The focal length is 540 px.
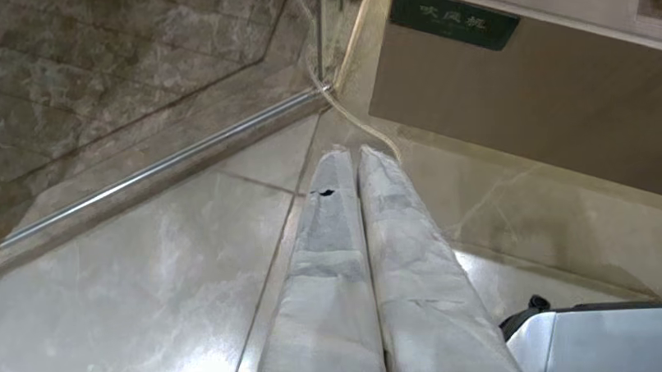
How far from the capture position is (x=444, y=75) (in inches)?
20.27

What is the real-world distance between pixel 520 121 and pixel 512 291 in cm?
33.3

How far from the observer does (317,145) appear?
33.00 inches

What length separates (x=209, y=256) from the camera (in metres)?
0.785

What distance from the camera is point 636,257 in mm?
822

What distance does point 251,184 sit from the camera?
2.689ft

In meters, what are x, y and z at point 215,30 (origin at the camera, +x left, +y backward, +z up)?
(0.194, -0.874, 0.258)

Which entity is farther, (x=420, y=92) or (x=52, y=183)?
(x=52, y=183)

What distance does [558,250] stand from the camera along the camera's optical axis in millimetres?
818

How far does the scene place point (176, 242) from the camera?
2.586ft

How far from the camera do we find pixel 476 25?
421 mm

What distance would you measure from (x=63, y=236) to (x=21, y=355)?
0.583 feet

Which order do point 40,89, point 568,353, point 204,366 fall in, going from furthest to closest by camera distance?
point 40,89 → point 204,366 → point 568,353

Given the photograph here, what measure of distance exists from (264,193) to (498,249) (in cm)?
36.6

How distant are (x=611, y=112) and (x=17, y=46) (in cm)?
86.6

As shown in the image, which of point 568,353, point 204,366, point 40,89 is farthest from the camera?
point 40,89

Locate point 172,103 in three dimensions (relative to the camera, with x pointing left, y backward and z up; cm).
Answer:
(25.4, -83.4, 13.2)

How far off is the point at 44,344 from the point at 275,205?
1.275 feet

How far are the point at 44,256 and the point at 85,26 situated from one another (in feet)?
1.260

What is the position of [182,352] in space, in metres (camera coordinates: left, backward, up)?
(0.214, -0.747, -0.239)

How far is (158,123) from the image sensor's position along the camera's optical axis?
2.701 ft

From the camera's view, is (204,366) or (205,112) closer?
(204,366)

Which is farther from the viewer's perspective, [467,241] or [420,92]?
[467,241]
